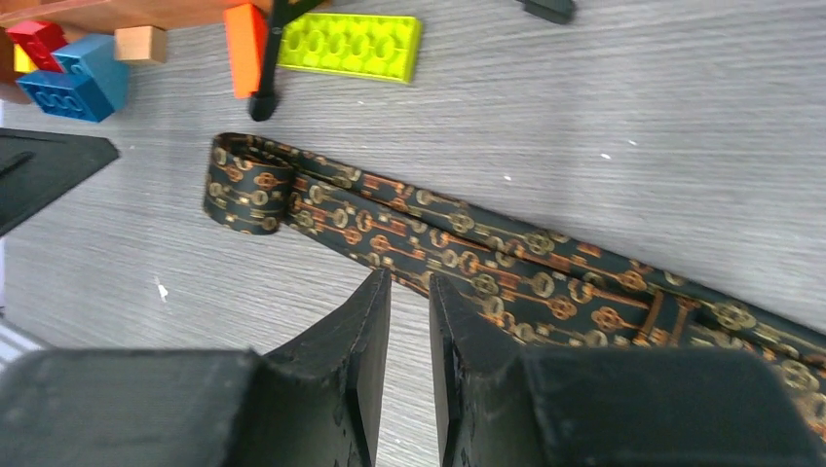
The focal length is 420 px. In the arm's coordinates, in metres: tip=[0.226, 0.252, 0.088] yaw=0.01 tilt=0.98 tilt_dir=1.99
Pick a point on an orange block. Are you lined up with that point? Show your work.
Orange block: at (244, 23)
Spot straight below the gripper: (478, 267)
Offset right in the image ≈ -0.148 m
Offset up in the image ≈ 0.146 m
Image right, in the arm's axes = (cos(yaw), sin(yaw)) = (cos(0.01), sin(0.01)) = (1.000, 0.010)
Image up, in the arm's axes = (-sin(yaw), cos(yaw)) = (-0.010, 1.000)
Move = offset right · image right + offset up · image up = -0.148 · (1.000, 0.010) + 0.146 · (-0.010, 1.000) = (-0.149, 0.145) m
New position = tip + move = (0.226, 0.252) + (-0.149, 0.145) = (0.077, 0.397) m
Distance to move = √((-0.149)² + 0.145²) = 0.208 m
Lined up (within 0.02 m)? 0.208 ≥ 0.02, so no
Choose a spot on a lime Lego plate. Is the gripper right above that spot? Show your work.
Lime Lego plate: at (362, 46)
Spot straight below the gripper: (478, 267)
Offset right in the image ≈ -0.067 m
Offset up in the image ≈ 0.122 m
Image right, in the arm's axes = (cos(yaw), sin(yaw)) = (cos(0.01), sin(0.01)) = (1.000, 0.010)
Image up, in the arm's axes = (-sin(yaw), cos(yaw)) = (-0.010, 1.000)
Move = offset right · image right + offset up · image up = -0.067 · (1.000, 0.010) + 0.122 · (-0.010, 1.000) = (-0.068, 0.121) m
New position = tip + move = (0.226, 0.252) + (-0.068, 0.121) = (0.158, 0.373) m
Distance to move = √((-0.068)² + 0.121²) = 0.139 m
Lined up (within 0.02 m)? 0.139 ≥ 0.02, so no
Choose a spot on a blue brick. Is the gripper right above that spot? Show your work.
Blue brick: at (67, 94)
Spot straight below the gripper: (478, 267)
Offset right in the image ≈ -0.332 m
Offset up in the image ≈ 0.124 m
Image right, in the arm's axes = (cos(yaw), sin(yaw)) = (cos(0.01), sin(0.01)) = (1.000, 0.010)
Image up, in the arm's axes = (-sin(yaw), cos(yaw)) = (-0.010, 1.000)
Move = offset right · image right + offset up · image up = -0.332 · (1.000, 0.010) + 0.124 · (-0.010, 1.000) = (-0.333, 0.121) m
New position = tip + move = (0.226, 0.252) + (-0.333, 0.121) = (-0.107, 0.373) m
Distance to move = √((-0.333)² + 0.121²) = 0.354 m
Lined up (within 0.02 m)? 0.354 ≥ 0.02, so no
